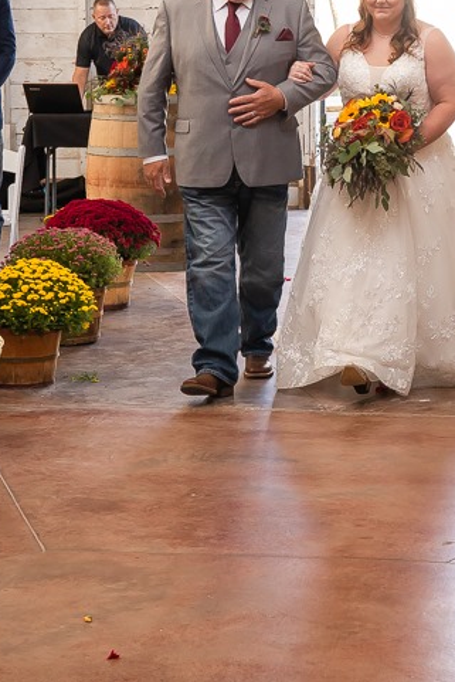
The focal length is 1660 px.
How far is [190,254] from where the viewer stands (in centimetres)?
652

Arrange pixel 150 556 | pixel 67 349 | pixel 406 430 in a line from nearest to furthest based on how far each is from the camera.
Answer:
1. pixel 150 556
2. pixel 406 430
3. pixel 67 349

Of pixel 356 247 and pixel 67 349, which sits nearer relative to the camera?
pixel 356 247

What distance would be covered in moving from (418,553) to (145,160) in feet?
8.39

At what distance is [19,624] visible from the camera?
4.05 metres

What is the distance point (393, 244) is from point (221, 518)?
1.90m

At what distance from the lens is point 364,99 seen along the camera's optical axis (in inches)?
254

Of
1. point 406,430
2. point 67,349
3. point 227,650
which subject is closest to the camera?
point 227,650

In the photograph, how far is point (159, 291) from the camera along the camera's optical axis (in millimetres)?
9231

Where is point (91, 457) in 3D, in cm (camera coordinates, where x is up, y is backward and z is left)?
(-38, -565, 45)

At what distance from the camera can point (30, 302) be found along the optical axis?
21.8 feet

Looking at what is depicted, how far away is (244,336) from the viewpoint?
22.9 feet

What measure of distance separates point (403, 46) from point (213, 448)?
191cm

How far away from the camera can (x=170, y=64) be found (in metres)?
6.65

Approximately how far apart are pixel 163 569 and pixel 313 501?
748 mm

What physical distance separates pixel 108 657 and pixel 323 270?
116 inches

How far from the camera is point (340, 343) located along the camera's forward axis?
21.1 feet

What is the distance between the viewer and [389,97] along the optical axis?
253 inches

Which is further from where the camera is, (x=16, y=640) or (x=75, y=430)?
(x=75, y=430)

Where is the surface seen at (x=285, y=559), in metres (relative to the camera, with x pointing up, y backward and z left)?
(-0.58, -4.48, -0.16)

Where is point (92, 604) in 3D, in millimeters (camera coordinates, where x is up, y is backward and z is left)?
(-640, -4167, 327)

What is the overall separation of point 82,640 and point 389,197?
2.87 m
